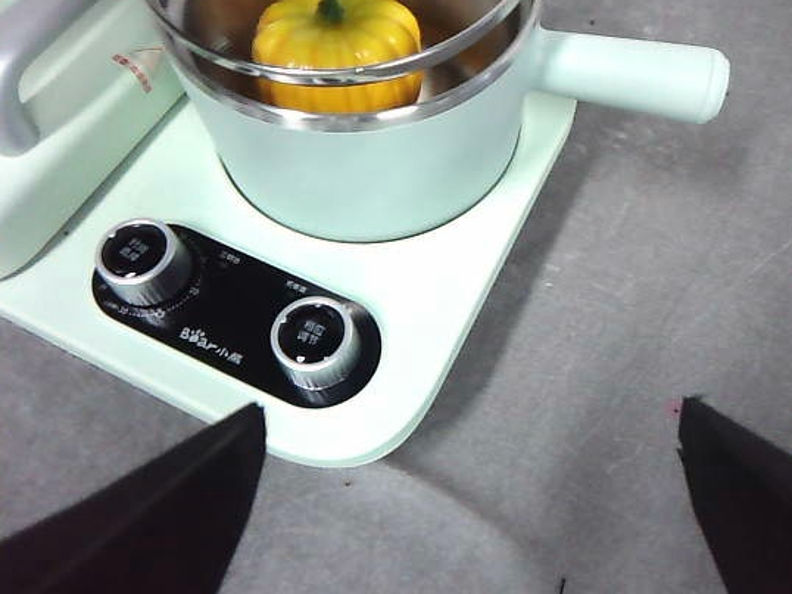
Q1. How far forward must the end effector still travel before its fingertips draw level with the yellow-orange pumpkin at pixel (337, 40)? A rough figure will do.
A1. approximately 21 cm

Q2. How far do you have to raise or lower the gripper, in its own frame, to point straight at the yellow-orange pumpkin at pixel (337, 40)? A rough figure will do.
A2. up 6 cm

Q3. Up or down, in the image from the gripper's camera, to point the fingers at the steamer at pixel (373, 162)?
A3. up

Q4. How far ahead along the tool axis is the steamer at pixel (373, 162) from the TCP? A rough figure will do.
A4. approximately 15 cm

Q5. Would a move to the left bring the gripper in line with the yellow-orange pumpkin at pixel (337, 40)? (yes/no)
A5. yes

